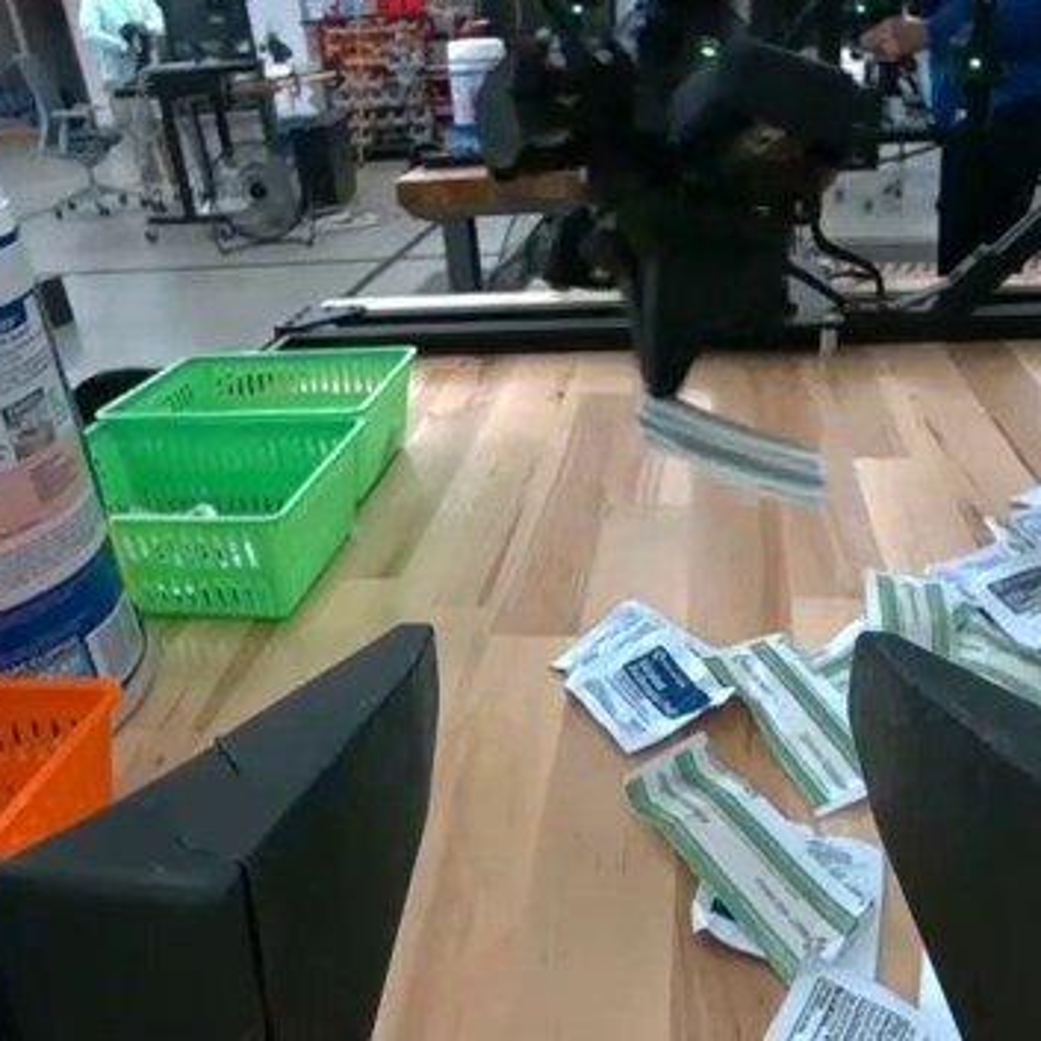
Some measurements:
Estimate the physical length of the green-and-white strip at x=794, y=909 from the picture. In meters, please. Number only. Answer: 0.087
